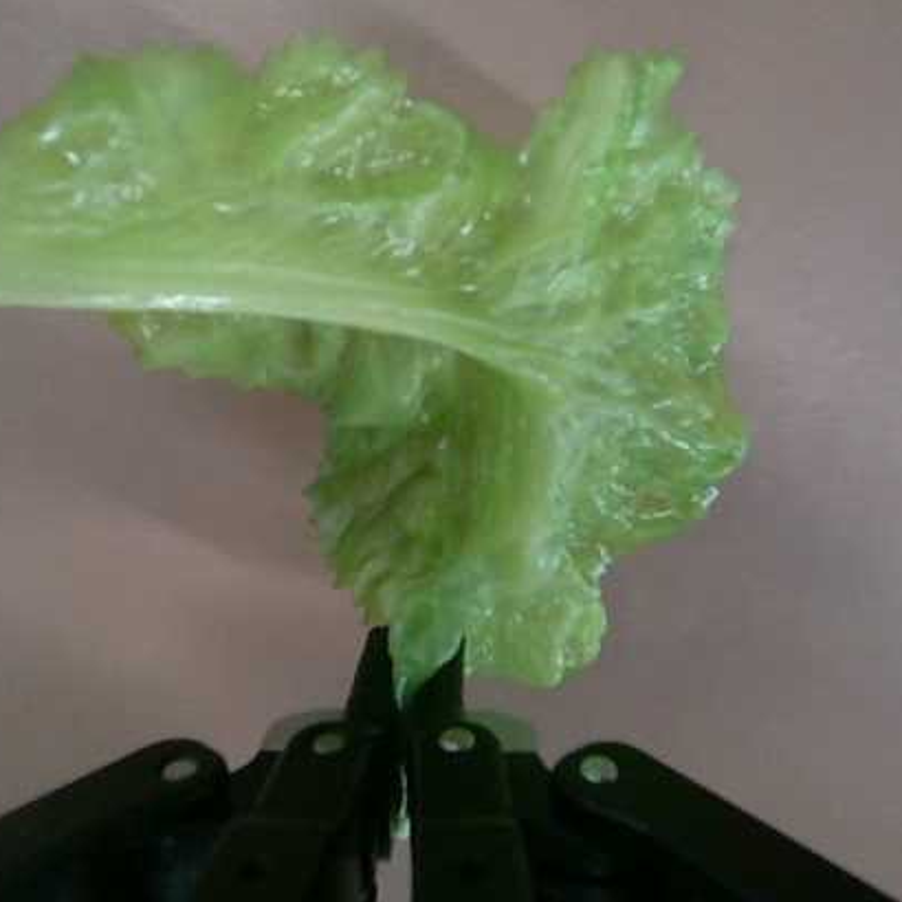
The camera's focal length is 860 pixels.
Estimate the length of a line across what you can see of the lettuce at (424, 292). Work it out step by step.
True size ≈ 12.9 cm
Edge pixels: (96, 57), (713, 499)
Apparent size = √((713 - 96)² + (499 - 57)²) = 759 px
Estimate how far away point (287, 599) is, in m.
0.215
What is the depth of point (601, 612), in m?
0.165
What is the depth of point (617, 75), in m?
0.144
